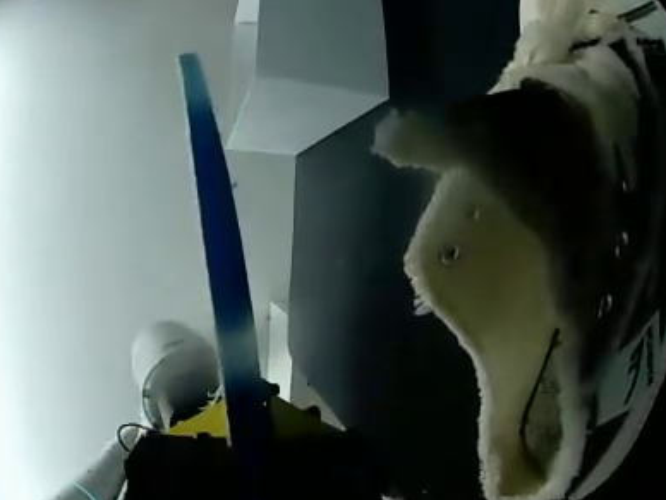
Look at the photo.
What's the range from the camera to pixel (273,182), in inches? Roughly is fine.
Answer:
about 59 in
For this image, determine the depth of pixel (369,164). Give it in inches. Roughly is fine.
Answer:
about 16 in
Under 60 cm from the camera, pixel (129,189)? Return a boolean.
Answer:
false
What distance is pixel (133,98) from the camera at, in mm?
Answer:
about 1245 mm
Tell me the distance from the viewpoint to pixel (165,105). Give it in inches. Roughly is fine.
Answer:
about 51 in
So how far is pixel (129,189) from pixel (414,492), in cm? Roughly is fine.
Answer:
about 141 cm
